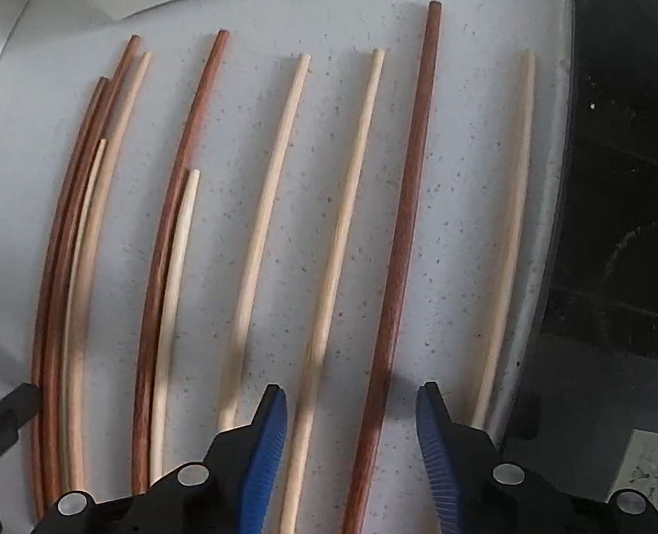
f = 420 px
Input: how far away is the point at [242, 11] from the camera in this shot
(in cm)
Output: 14.7 cm
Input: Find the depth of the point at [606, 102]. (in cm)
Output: 11.3 cm
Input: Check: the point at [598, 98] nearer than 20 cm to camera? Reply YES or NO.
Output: YES
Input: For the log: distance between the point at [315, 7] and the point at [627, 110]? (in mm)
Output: 123 mm
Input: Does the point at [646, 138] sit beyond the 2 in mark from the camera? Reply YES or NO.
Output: YES
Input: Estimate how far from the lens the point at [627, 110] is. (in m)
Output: 0.111 m
